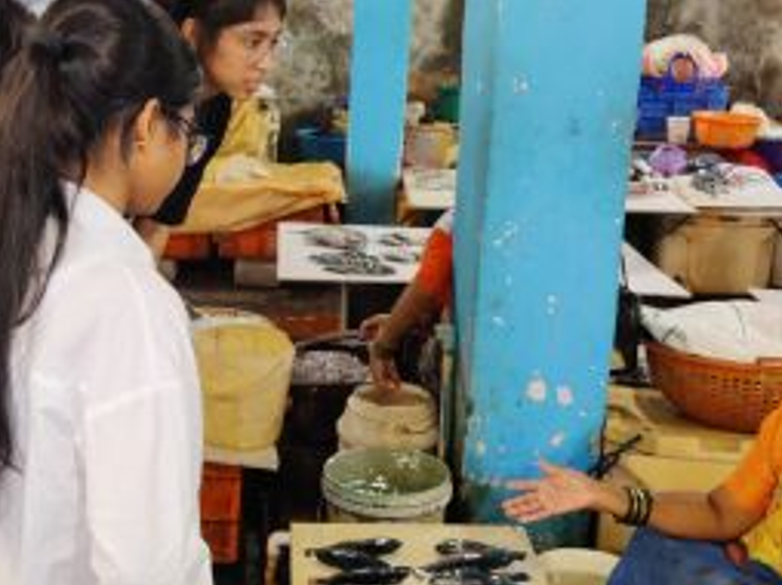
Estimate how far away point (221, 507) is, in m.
4.672
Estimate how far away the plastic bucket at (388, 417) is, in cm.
440.2
